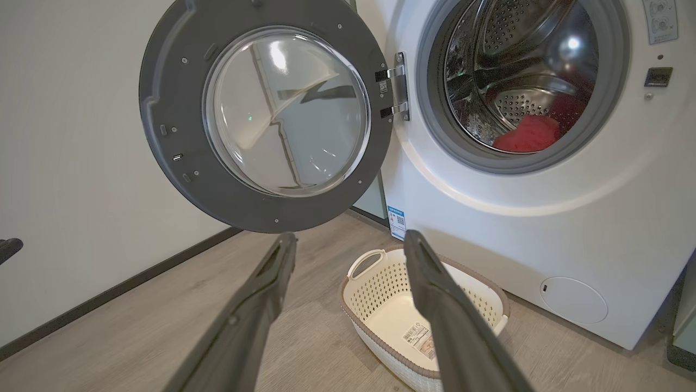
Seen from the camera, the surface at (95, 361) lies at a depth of 72.4 cm.
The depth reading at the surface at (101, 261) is 95.6 cm.
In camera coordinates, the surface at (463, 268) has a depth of 54.8 cm.
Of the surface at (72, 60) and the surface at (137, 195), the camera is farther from the surface at (137, 195).
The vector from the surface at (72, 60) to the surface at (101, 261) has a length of 69.6 cm.
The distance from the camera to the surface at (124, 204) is 95.1 cm.
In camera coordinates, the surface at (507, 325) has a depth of 57.7 cm.
